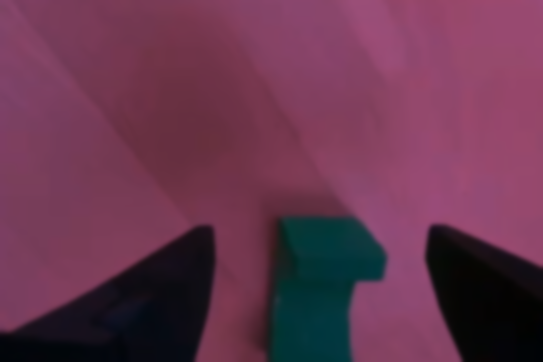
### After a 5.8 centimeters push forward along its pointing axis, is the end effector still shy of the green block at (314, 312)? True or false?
false

